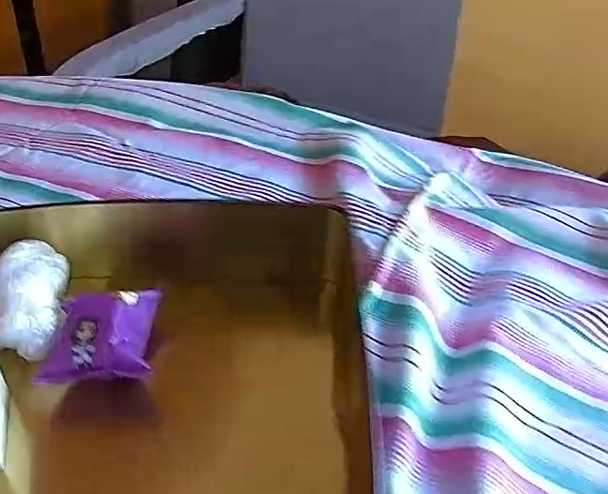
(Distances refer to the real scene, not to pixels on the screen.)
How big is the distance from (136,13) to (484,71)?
3.111ft

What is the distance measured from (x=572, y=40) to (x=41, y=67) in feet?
3.427

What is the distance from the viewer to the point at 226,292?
0.314 m

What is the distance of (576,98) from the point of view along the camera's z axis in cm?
80.0

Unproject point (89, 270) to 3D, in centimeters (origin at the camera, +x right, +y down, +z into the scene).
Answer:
(-12.3, 1.2, 31.8)

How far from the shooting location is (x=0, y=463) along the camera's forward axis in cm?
21.3

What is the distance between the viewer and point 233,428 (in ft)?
0.803

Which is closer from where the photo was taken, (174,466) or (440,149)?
(174,466)

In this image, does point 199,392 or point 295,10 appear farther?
point 295,10

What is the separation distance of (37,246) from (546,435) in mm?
280

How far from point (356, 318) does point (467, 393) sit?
7.2cm

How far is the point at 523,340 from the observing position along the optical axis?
296 millimetres

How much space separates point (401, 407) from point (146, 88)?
0.387 m

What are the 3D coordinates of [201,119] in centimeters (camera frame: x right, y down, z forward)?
(-8.3, -11.0, 48.0)

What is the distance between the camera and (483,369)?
0.274 metres

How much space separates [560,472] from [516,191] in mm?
269

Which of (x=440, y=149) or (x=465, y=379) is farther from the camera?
(x=440, y=149)

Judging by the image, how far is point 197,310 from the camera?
303mm

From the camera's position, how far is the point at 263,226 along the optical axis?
29.9 cm

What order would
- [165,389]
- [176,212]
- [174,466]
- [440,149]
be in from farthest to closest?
1. [440,149]
2. [176,212]
3. [165,389]
4. [174,466]

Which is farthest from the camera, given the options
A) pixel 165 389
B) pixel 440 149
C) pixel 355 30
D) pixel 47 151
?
pixel 355 30

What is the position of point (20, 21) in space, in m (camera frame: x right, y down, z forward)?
(-0.577, -0.518, 1.073)

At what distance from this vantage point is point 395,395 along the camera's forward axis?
0.851 feet
